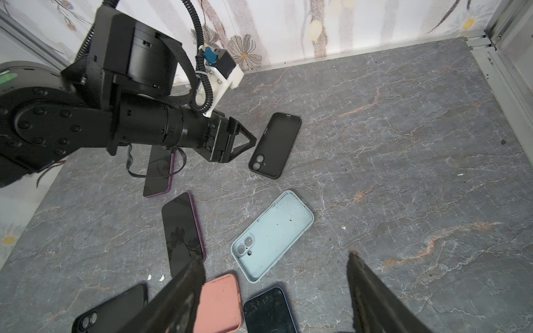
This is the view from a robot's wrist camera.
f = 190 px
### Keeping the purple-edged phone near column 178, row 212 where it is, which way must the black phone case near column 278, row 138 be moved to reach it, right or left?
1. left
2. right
1

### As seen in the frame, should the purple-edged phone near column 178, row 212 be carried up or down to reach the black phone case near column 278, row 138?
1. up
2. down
1

